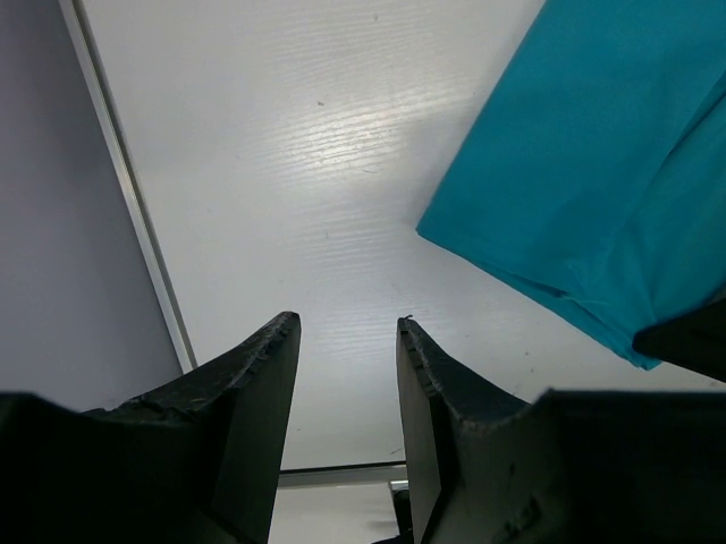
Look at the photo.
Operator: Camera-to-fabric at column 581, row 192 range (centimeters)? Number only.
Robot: 30
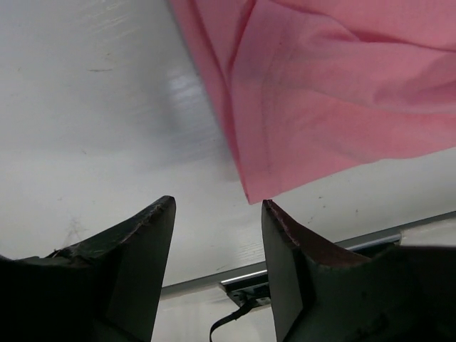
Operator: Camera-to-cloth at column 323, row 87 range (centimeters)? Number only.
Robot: 15
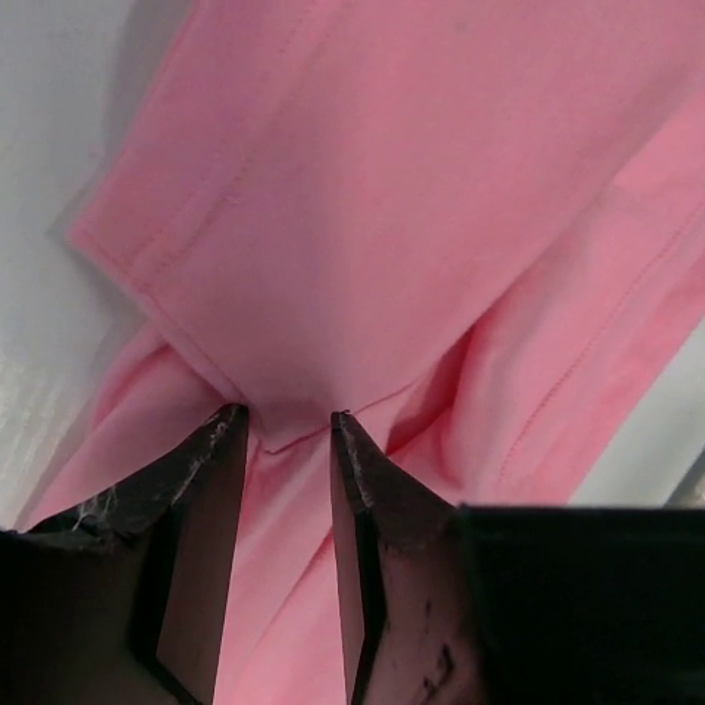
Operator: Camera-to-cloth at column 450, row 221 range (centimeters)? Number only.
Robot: 15
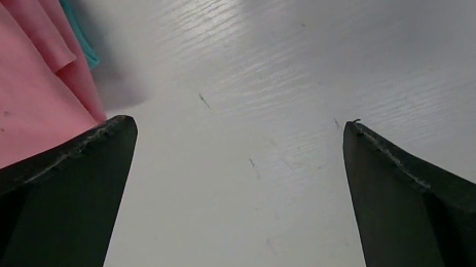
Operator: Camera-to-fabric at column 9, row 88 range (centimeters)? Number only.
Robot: 21
